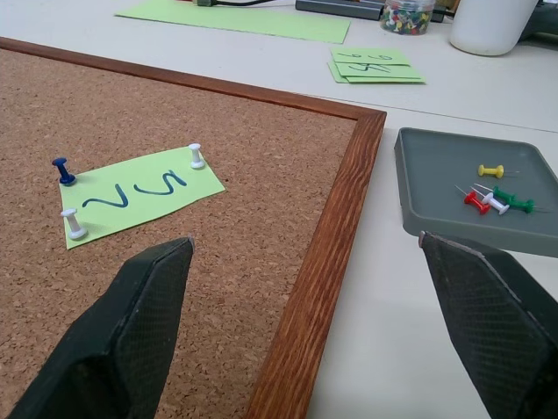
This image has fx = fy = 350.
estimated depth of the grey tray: 20.9 cm
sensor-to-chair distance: not found
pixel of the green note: (x=138, y=193)
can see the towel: no
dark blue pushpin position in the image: (x=63, y=170)
